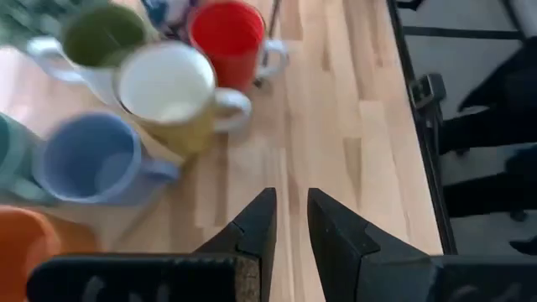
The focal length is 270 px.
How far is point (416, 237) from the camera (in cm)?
40.2
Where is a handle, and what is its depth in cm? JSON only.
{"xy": [44, 46], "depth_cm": 29.7}
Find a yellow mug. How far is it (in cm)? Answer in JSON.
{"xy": [170, 96], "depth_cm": 27.0}
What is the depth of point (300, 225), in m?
0.389
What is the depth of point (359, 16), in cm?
53.4
